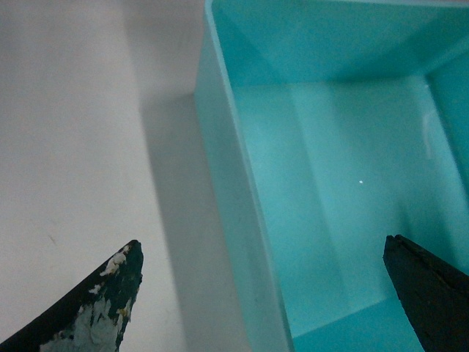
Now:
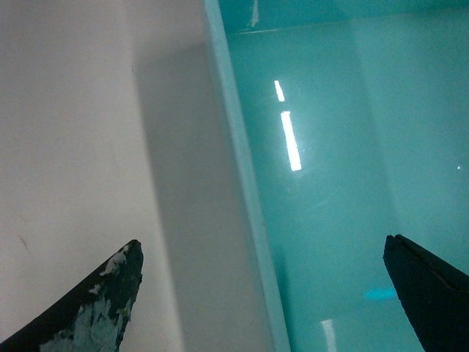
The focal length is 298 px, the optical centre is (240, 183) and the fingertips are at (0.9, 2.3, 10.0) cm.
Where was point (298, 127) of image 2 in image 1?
[259, 155]
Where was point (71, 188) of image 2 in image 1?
[91, 198]
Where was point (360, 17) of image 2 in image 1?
[295, 82]
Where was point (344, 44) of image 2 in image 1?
[286, 99]
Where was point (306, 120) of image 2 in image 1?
[263, 149]
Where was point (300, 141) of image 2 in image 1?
[260, 164]
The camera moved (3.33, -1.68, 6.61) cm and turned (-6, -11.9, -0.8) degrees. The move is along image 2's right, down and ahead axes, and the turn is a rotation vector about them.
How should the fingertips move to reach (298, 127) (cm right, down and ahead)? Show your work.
In image 1: (259, 155)
Lens distortion: small
Corrected for the turn = (259, 155) rotated by (6, 11.9, 0.8) degrees = (324, 122)
Disparity in x = 324 - 298 = 26 px
Pixels from centre = 324 - 240 = 84 px
Depth = (focal length · move right - pixels from centre · move ahead) / disparity = (298 · 3.33 - 84 · 6.61) / 26 = (992.34 - 555.24) / 26 = 437.1 / 26 = 16.8 cm
Right of the camera = (x - centre x) · depth / focal length = (298 - 240) · 16.8 / 298 = 3.3 cm
Down from the camera = (y - centre y) · depth / focal length = (127 - 183) · 16.8 / 298 = -3.2 cm
Offset = (right, down, depth) - fingertips = (3.3, -3.2, 16.8) - (0.9, 2.3, 10.0) = (2.4, -5.5, 6.8) cm
Between the fingers? no
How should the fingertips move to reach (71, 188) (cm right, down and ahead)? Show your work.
In image 1: (91, 198)
Lens distortion: small
Corrected for the turn = (91, 198) rotated by (6, 11.9, 0.8) degrees = (162, 165)
Disparity in x = 162 - 71 = 91 px
Pixels from centre = 162 - 240 = -78 px
Depth = (focal length · move right - pixels from centre · move ahead) / disparity = (298 · 3.33 - (-78) · 6.61) / 91 = (992.34 - (-515.58)) / 91 = 1507.92 / 91 = 16.6 cm
Right of the camera = (x - centre x) · depth / focal length = (71 - 240) · 16.6 / 298 = -9.4 cm
Down from the camera = (y - centre y) · depth / focal length = (188 - 183) · 16.6 / 298 = 0.3 cm
Offset = (right, down, depth) - fingertips = (-9.4, 0.3, 16.6) - (0.9, 2.3, 10.0) = (-10.3, -2.0, 6.6) cm
Between the fingers? no
